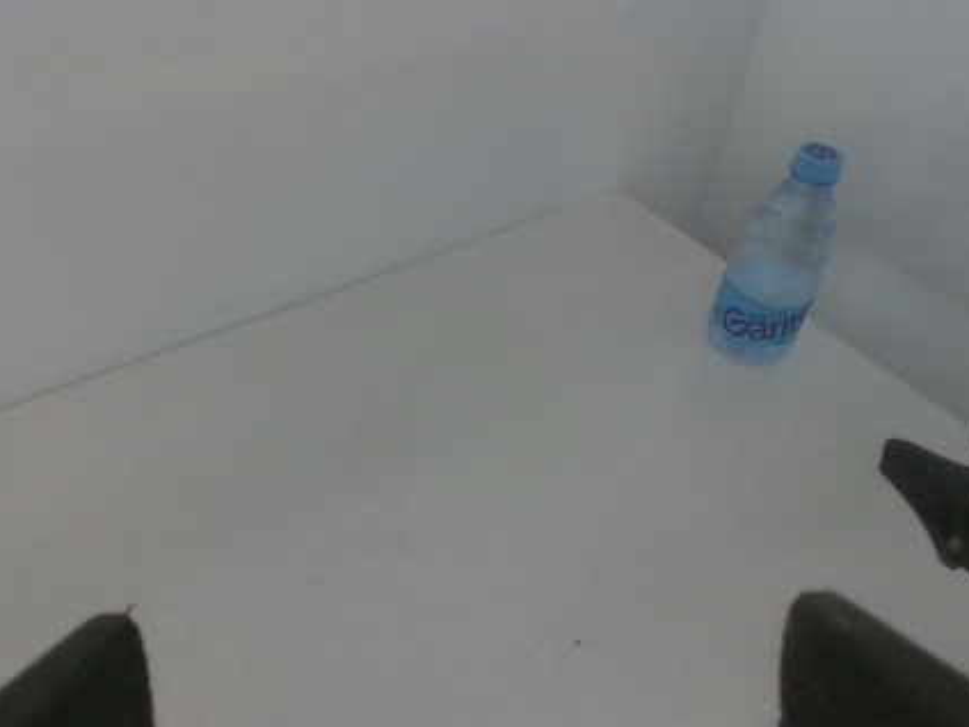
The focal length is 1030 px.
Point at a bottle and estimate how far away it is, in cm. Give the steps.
Position in the image: (771, 257)
Edge pixels: (737, 360), (826, 145)
Size in pixels = sqrt((826 - 737)^2 + (360 - 145)^2) = 233 px
Physical size ≈ 16.6 cm
Depth = focal length * physical size / size in pixels = 1030 * 16.6 / 233 = 73.4 cm
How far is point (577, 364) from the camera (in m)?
0.759
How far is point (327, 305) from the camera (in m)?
0.797
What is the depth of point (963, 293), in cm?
84.7
